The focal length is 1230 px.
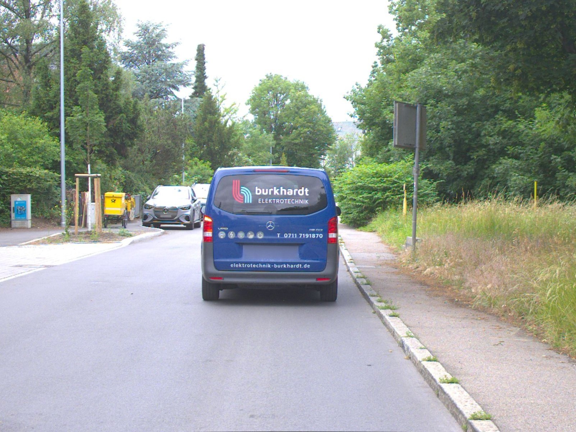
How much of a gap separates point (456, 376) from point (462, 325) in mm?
4136

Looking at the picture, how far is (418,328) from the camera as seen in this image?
13047mm

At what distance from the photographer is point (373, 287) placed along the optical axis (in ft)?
61.4

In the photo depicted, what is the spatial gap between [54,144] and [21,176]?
2.18m

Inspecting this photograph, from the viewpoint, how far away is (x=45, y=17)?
163 ft

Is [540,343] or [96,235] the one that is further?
[96,235]

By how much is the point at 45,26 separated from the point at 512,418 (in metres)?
43.7

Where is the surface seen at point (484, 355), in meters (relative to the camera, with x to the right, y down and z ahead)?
(1.77, 1.25, 11.10)

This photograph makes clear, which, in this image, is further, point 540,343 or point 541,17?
point 541,17

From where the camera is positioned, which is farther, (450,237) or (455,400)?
(450,237)

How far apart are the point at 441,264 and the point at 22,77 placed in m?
35.3

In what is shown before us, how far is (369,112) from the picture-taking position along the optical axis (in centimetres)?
6109

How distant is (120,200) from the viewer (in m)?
43.2

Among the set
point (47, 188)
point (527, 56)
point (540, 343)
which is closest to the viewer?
point (540, 343)

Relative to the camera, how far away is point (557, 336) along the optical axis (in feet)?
40.7

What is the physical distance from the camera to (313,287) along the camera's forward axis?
52.1 feet

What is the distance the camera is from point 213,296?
16.5 m

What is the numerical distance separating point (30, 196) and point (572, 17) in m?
25.1

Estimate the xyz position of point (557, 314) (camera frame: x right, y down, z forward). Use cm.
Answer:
(270, 98, 1239)

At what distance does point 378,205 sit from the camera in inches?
1860

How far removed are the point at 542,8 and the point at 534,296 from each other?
692 centimetres

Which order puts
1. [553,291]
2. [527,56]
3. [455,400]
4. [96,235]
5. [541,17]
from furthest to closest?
[96,235], [527,56], [541,17], [553,291], [455,400]

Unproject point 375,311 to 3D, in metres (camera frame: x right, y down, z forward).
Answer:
(1.12, 1.22, 15.91)
